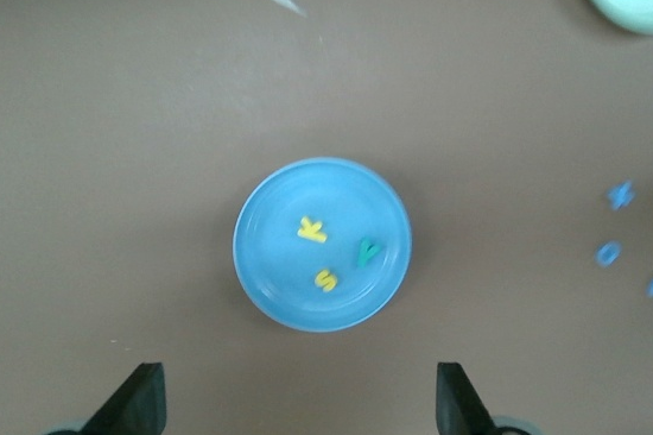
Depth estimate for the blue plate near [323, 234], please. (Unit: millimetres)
About 530 mm from the camera.
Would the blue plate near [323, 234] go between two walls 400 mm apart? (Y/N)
Y
